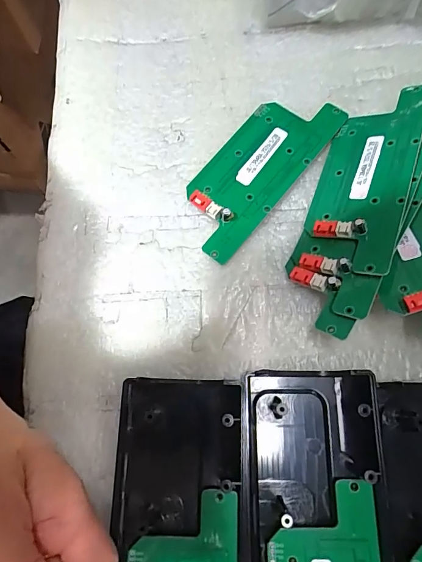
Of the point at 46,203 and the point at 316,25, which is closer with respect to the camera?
the point at 46,203

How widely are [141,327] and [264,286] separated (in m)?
0.08

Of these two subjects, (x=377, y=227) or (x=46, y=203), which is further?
(x=46, y=203)

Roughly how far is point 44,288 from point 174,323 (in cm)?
8.5

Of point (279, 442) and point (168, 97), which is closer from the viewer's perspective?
point (279, 442)

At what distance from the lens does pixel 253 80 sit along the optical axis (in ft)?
0.90

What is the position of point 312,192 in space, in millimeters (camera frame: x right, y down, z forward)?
(67, -59, 250)

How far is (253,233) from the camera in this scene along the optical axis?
0.24 metres

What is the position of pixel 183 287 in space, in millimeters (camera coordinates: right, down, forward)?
(-17, 4, 237)

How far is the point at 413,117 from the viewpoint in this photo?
0.24m

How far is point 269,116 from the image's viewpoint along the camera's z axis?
26.3cm

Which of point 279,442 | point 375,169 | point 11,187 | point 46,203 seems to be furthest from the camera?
point 11,187

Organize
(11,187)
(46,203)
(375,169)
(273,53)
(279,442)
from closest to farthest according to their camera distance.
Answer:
(279,442)
(375,169)
(46,203)
(273,53)
(11,187)

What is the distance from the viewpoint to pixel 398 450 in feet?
0.66

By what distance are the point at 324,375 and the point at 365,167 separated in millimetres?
130

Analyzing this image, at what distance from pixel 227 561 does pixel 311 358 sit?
0.11m

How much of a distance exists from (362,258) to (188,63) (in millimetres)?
196

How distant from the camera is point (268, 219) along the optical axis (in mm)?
246

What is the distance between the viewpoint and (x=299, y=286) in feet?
0.77

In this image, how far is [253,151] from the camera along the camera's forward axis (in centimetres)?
25.5

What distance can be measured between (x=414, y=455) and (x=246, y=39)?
302 millimetres

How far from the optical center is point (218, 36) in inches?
11.61

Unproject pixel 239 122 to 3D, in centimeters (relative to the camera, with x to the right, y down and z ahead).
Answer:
(2.0, -11.1, 26.6)
